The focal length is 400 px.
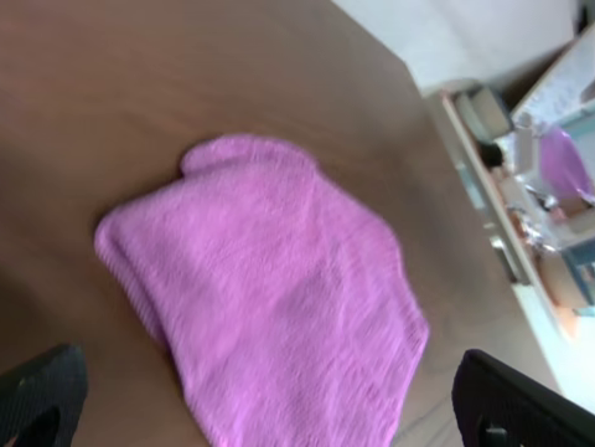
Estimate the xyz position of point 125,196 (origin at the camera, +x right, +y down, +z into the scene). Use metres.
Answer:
(-0.089, -0.014, 0.203)

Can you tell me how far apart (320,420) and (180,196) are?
0.16 metres

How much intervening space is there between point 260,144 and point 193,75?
0.08m

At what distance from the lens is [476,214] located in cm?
90.5

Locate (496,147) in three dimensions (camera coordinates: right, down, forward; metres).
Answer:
(0.585, -0.226, 1.234)

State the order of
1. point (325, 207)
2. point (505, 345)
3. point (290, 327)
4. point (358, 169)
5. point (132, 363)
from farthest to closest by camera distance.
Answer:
point (505, 345) > point (358, 169) > point (325, 207) > point (290, 327) > point (132, 363)

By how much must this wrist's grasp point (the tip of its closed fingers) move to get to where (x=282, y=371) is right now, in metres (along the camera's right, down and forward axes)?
(-0.001, 0.054, 0.143)

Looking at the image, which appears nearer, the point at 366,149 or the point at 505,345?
the point at 366,149

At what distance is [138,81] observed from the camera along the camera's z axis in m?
0.24

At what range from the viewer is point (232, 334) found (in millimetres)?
217

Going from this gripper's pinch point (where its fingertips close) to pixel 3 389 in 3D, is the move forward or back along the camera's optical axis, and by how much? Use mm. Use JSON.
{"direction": "back", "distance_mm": 29}

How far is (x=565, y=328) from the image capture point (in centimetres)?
112.3

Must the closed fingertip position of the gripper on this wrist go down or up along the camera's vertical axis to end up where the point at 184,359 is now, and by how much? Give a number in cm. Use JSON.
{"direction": "down", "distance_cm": 2.8}

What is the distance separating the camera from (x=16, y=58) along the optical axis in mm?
184

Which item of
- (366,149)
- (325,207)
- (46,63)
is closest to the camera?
(46,63)

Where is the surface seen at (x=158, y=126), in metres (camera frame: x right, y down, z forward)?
(-0.086, -0.060, 0.242)

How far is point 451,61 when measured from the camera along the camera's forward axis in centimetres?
107.2

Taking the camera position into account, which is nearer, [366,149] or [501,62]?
[366,149]

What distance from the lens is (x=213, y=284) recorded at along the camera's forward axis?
211 millimetres

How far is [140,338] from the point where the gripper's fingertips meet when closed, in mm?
106

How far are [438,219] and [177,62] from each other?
0.48 metres

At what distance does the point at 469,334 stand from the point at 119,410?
48.4 centimetres

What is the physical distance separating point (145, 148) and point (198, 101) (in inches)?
2.96

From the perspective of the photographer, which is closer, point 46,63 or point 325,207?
point 46,63

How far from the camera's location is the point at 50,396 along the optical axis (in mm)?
78

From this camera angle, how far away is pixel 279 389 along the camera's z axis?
0.23 metres

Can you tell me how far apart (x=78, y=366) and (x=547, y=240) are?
1.35 m
